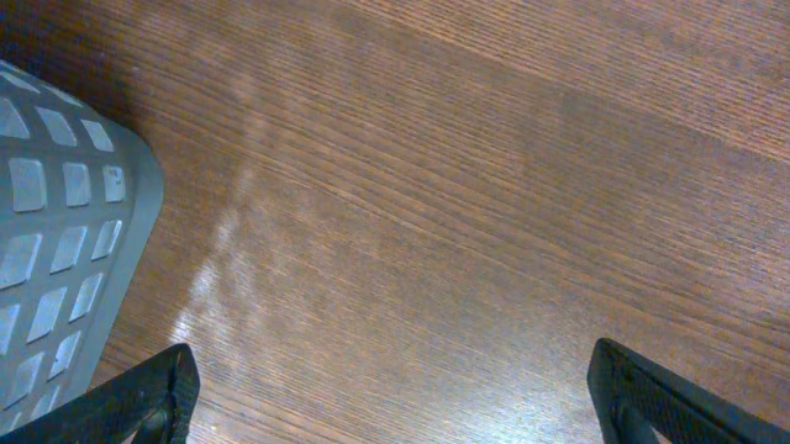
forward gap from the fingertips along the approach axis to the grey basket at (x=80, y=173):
10 cm.
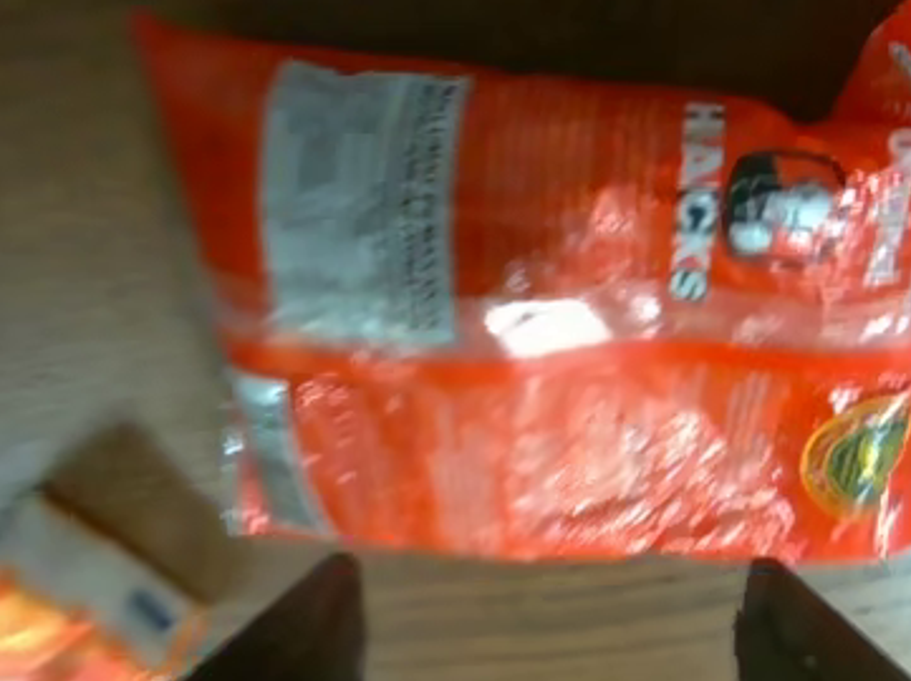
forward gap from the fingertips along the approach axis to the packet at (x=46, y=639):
6 cm.
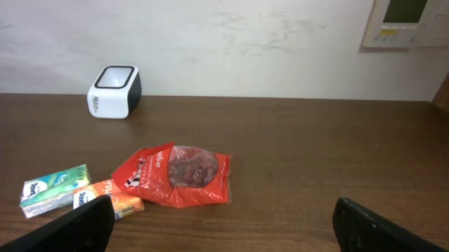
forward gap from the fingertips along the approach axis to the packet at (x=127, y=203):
14 cm.
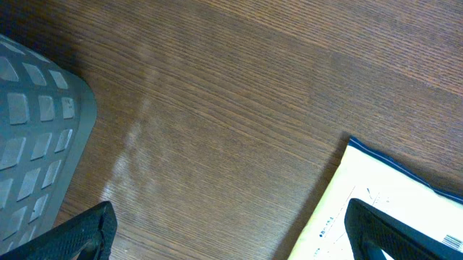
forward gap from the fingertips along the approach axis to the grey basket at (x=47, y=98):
10 cm.
